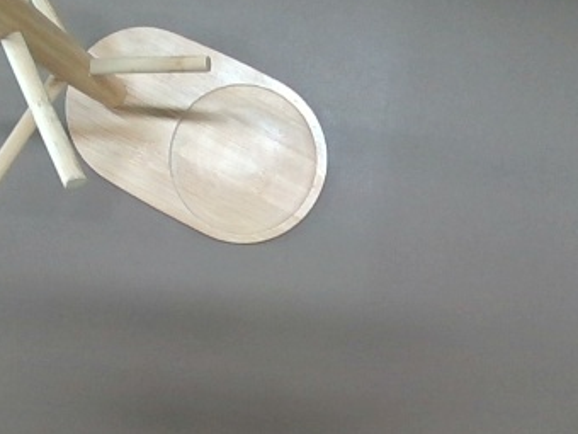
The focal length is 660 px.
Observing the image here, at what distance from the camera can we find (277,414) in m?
0.557

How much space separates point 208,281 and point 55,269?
0.128m

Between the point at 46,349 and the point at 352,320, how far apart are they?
0.857 feet

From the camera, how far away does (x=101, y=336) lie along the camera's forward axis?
54.6 cm

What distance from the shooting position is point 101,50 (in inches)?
20.93

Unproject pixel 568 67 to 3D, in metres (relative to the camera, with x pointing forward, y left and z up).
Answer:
(0.557, -0.227, 0.120)

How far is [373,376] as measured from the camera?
56.0 cm

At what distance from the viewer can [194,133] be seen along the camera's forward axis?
53.8 centimetres

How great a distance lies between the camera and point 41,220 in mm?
540

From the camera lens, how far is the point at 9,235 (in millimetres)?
539

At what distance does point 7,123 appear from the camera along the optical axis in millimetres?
535

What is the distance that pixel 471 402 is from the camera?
1.855ft

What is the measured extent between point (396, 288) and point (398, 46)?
19.6 cm

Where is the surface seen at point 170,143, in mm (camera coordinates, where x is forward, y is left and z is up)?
(537, 95, 57)

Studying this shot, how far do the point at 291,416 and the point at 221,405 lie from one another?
61 mm

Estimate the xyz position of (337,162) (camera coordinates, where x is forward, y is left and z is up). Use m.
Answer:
(0.550, -0.039, 0.043)

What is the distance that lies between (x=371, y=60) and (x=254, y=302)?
218 mm

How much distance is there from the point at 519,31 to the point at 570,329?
0.826ft
